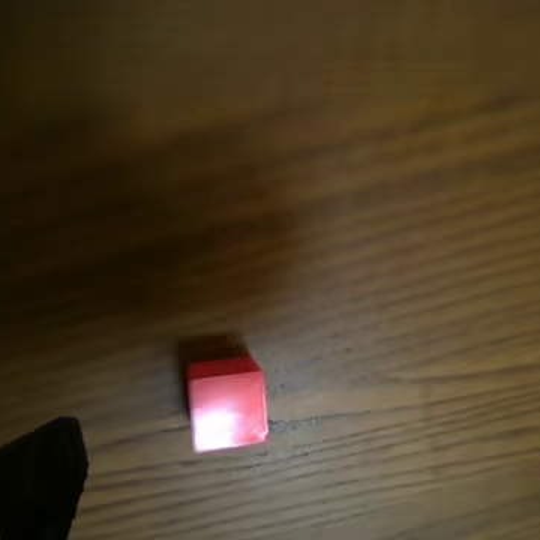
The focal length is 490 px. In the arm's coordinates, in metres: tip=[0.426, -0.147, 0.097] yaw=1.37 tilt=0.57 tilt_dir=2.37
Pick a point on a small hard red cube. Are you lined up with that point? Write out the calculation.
Small hard red cube: pixel (227, 381)
Spot straight below the gripper: (253, 372)
Offset right in the picture: about -0.010 m
Offset up in the picture: about -0.003 m
Picture right, in the arm's axes = (cos(yaw), sin(yaw)) = (cos(1.37), sin(1.37)) = (0.199, 0.980)
Picture up, in the arm's axes = (-sin(yaw), cos(yaw)) = (-0.980, 0.199)
Move = offset right * picture right + offset up * picture up = -0.010 * (0.199, 0.980) + (-0.003) * (-0.980, 0.199) = (0.001, -0.010) m
New position = tip + move = (0.426, -0.147) + (0.001, -0.010) = (0.427, -0.157) m
Length of the move = sqrt(0.001^2 + (-0.010)^2) = 0.010 m
Lined up (within 0.02 m)? 0.010 < 0.02, so yes
